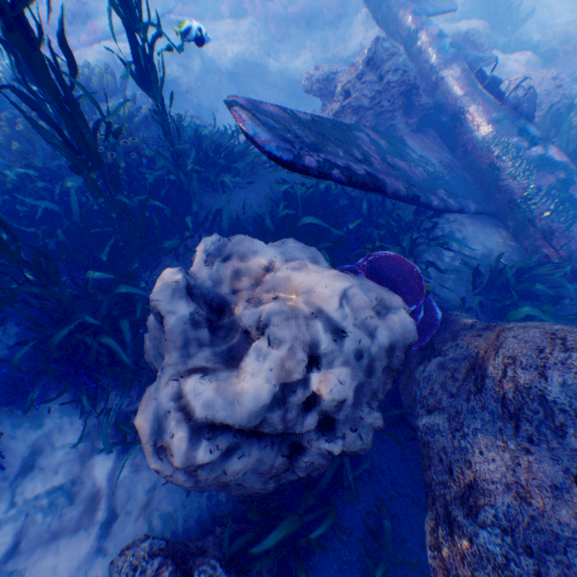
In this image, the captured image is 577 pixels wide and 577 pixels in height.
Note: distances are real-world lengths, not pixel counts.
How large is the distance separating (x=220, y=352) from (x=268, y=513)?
192 cm

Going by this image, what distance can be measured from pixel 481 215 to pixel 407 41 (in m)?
5.61

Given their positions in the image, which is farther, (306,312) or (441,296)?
(441,296)

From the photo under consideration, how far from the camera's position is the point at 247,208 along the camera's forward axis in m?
6.24

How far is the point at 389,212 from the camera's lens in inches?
249

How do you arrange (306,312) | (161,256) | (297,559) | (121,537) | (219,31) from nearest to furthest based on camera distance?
(306,312) → (297,559) → (121,537) → (161,256) → (219,31)

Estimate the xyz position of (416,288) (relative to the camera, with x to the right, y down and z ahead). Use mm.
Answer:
(1914, 7, 4328)

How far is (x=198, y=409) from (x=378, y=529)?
3084mm

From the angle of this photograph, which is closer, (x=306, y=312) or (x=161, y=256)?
(x=306, y=312)

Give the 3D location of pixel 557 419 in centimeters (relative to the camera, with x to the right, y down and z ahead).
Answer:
(255, 125, 274)

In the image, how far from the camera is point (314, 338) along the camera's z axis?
260 cm

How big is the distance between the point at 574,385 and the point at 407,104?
23.0 ft

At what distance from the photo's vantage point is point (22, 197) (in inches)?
182

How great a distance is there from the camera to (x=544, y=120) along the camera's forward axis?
7.34 m

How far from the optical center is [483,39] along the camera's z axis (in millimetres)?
9414

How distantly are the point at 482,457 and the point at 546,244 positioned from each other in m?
4.76

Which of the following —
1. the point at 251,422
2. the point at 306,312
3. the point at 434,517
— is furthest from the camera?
the point at 434,517

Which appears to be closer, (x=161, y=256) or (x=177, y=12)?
(x=161, y=256)

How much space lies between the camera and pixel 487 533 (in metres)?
2.55

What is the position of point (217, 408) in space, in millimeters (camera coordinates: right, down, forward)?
(-586, 997, 2391)

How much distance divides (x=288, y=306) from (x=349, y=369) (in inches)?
33.7

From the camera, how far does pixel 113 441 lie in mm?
4312

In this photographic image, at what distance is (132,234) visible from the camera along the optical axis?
4.64m
